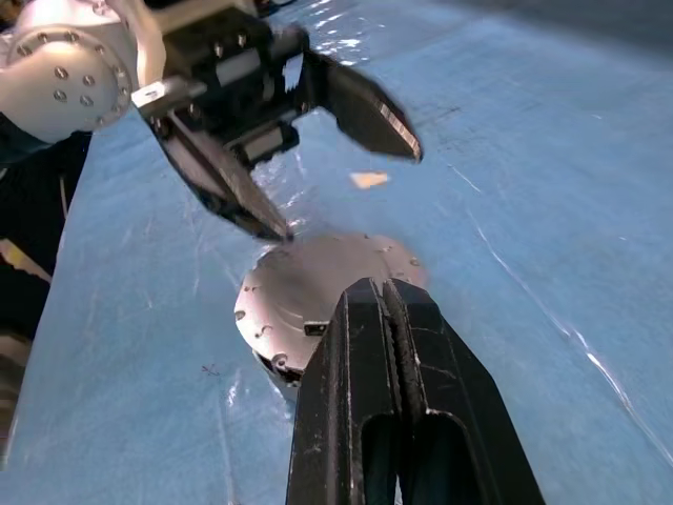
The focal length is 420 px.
Query: How far does the point at (72, 456) lie from the point of view of this shot? No need to be exact.
Result: 8 inches.
Query: How far does the point at (243, 39) lie from the point of view of this shot? No need to be exact.
Result: 6 inches.
Query: How far does the point at (358, 197) lie from the point of view of this shot? No need to be exact.
Result: 12 inches.
Query: How far does the point at (486, 374) lie from the point of view of this shot? No need to be exact.
Result: 3 inches.
Query: How far does the point at (549, 452) lie from the point of view of this shot? No need to be exact.
Result: 6 inches.
Query: How far does the point at (103, 315) lie from the point of view of this shot? No need to be exact.
Result: 12 inches.
